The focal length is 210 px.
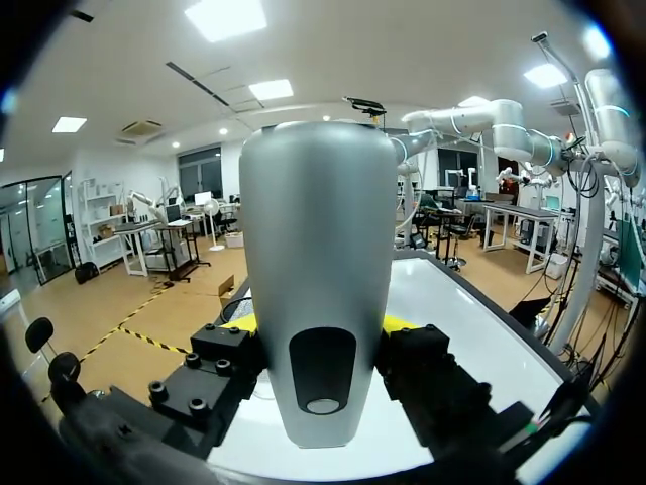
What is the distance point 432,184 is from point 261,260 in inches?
234.57

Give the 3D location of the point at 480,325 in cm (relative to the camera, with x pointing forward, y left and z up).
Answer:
(31.6, -32.1, -18.3)

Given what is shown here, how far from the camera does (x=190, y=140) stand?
4.248 metres

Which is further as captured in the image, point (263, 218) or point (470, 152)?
point (470, 152)

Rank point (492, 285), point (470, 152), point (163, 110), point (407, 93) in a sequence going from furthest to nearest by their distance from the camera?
point (470, 152)
point (407, 93)
point (163, 110)
point (492, 285)

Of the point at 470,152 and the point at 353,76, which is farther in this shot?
the point at 470,152

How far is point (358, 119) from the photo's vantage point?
13.953 feet

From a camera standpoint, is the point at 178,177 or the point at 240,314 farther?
the point at 178,177

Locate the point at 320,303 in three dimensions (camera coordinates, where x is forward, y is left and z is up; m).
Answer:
(0.068, 0.001, -0.022)

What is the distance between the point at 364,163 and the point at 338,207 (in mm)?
16

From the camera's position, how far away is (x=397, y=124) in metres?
4.589

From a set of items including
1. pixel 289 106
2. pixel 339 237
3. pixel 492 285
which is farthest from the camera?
pixel 289 106

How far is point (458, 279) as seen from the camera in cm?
53.7

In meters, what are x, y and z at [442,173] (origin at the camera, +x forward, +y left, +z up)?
(4.962, -3.246, 1.696)

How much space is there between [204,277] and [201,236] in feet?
10.190

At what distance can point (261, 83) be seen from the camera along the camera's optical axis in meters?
2.382

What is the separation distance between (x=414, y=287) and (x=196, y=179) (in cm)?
644.3

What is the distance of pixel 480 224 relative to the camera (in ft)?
11.292

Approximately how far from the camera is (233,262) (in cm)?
307.5

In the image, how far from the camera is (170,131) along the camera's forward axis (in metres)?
3.289

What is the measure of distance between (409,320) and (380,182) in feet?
1.325

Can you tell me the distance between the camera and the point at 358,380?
8.1 centimetres

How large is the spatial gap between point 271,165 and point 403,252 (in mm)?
831
